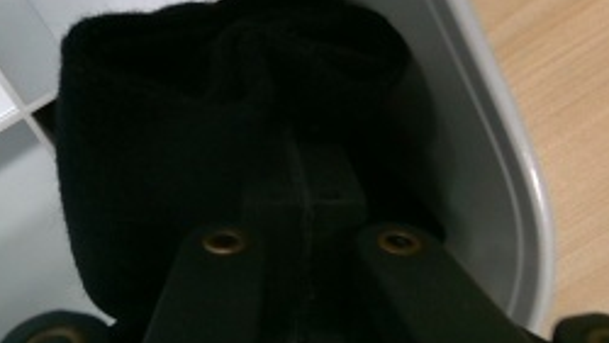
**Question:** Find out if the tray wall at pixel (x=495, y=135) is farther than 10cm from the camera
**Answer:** no

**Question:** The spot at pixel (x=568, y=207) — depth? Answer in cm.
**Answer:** 18.4

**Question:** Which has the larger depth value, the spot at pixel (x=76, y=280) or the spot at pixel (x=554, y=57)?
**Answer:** spot at pixel (x=554, y=57)

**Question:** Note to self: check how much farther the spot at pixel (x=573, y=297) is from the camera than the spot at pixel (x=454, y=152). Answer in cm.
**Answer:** 10.8

